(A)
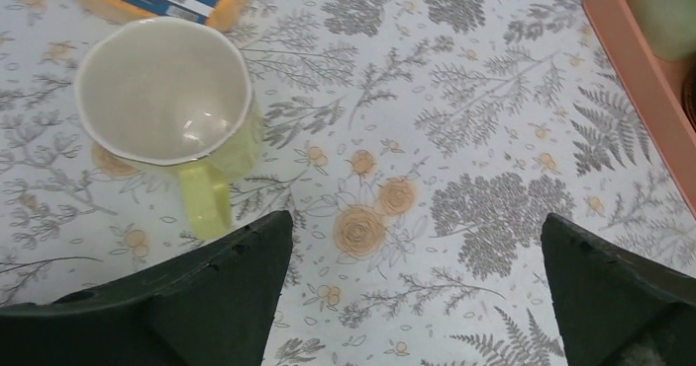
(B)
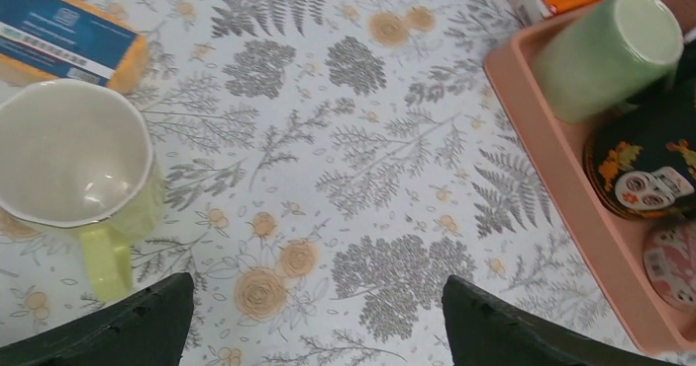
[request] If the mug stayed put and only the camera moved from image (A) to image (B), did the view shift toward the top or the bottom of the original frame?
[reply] the top
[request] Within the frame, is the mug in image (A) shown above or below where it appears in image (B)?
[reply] above
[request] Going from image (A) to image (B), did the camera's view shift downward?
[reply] no
